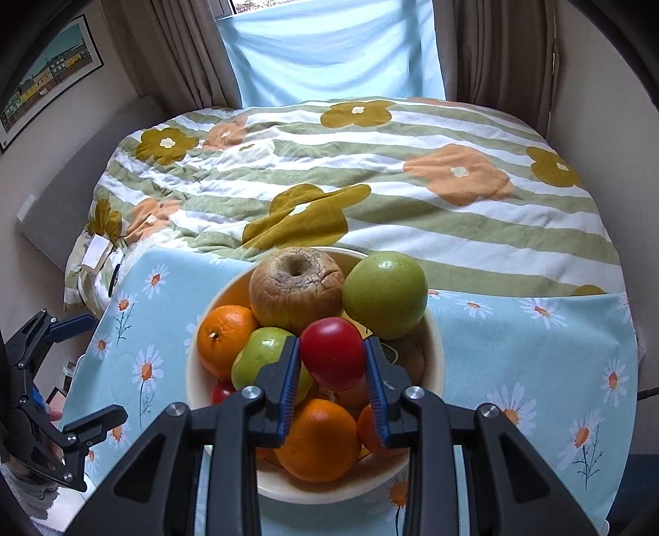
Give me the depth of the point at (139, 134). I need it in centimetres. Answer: The camera is 78.1 centimetres from the point at (139, 134).
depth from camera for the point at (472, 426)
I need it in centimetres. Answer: 6.5 centimetres.
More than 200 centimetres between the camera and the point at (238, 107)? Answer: nope
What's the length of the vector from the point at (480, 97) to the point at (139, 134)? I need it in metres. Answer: Around 1.609 metres.
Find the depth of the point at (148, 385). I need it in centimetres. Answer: Approximately 21.5 centimetres.
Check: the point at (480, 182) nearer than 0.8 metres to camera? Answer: yep
